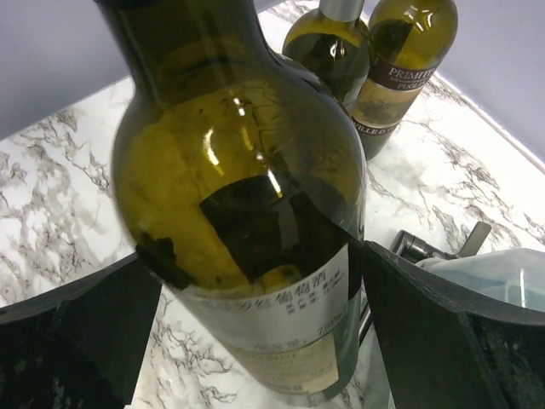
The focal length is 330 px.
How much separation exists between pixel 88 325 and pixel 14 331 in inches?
1.01

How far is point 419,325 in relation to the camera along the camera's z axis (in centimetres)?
8.7

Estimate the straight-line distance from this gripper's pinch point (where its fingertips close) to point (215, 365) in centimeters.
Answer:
24.7

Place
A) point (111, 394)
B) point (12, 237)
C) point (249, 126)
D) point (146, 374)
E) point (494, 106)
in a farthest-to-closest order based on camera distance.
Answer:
point (494, 106) → point (12, 237) → point (146, 374) → point (111, 394) → point (249, 126)

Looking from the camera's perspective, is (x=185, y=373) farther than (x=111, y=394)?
Yes

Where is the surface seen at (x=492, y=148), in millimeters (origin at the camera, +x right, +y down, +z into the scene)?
(306, -82, 464)

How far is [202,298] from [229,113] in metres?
0.051

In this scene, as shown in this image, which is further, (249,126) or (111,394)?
(111,394)

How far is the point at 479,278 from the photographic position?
221 mm

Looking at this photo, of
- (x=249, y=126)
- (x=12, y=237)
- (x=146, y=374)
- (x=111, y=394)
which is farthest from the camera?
(x=12, y=237)

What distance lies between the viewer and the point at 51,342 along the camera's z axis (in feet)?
0.248

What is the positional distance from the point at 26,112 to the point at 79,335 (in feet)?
1.577

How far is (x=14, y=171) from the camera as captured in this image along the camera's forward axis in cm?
40.6

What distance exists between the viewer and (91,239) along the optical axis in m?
0.381

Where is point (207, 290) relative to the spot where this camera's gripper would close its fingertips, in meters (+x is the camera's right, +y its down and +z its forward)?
(-0.013, 0.003, -0.058)

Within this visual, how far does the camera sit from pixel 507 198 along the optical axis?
1.434ft

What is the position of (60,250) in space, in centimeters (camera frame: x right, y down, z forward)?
(-24.3, 4.9, 37.5)

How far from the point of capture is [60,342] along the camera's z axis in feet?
0.257

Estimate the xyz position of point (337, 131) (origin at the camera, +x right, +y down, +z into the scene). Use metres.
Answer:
(0.017, -0.021, 0.092)

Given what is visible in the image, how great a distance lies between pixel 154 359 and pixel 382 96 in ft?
1.136

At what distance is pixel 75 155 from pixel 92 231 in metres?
0.107

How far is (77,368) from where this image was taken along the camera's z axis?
8.5 centimetres

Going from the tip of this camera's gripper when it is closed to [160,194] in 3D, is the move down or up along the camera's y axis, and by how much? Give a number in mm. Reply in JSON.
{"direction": "up", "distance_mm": 22}

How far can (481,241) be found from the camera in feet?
1.218

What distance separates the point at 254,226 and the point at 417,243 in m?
0.344

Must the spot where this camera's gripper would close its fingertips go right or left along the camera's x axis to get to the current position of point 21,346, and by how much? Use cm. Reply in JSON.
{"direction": "left", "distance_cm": 4.6}

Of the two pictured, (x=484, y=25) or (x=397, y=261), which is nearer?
(x=397, y=261)
